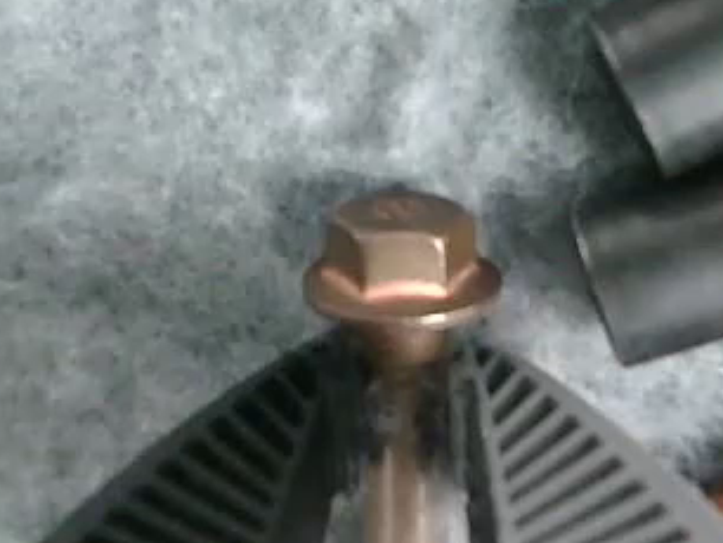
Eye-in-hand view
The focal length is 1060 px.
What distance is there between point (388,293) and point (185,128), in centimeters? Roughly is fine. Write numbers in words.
three centimetres

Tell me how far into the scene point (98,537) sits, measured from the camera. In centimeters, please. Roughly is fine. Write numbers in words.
ten centimetres

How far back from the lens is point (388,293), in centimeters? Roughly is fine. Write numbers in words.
eleven centimetres

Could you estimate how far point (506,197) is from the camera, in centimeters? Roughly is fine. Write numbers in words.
twelve centimetres

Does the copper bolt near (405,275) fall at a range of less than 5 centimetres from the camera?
nope

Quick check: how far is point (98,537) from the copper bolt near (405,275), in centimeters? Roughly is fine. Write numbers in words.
four centimetres

